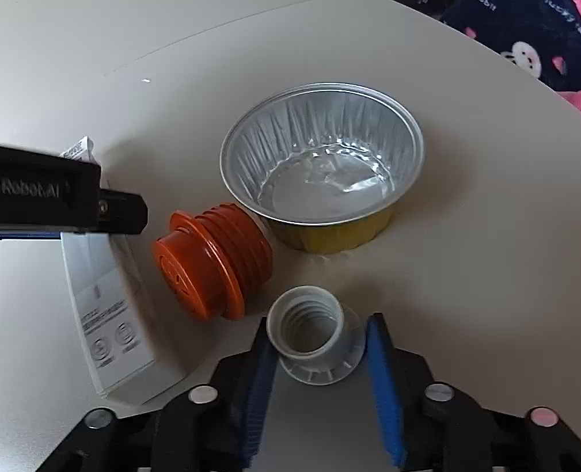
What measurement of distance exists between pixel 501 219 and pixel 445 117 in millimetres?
78

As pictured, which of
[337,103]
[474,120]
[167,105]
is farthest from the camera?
[167,105]

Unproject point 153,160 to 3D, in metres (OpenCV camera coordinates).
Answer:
(-0.085, -0.046, 0.202)

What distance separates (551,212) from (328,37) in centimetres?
22.2

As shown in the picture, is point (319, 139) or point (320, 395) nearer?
point (320, 395)

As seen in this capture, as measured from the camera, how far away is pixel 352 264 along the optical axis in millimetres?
144

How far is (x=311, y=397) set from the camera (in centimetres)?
11.7

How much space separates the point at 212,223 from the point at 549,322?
13.8cm

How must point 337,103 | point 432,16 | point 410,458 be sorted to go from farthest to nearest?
1. point 432,16
2. point 337,103
3. point 410,458

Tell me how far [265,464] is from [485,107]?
227 mm

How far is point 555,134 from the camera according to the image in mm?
170

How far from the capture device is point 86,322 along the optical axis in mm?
114

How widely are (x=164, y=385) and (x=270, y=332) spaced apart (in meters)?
0.051

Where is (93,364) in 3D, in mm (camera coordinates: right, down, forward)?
(-70, 44, 104)

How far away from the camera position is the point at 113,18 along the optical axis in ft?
0.844

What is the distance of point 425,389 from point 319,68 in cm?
22.6

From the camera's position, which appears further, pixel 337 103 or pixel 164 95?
pixel 164 95

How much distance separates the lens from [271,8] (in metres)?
0.321

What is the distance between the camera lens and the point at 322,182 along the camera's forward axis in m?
0.170

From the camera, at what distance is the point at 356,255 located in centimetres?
14.6

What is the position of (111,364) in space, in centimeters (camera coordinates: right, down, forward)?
(-6.2, 4.3, 10.4)

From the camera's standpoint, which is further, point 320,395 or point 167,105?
point 167,105

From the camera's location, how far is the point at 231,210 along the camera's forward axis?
126 millimetres
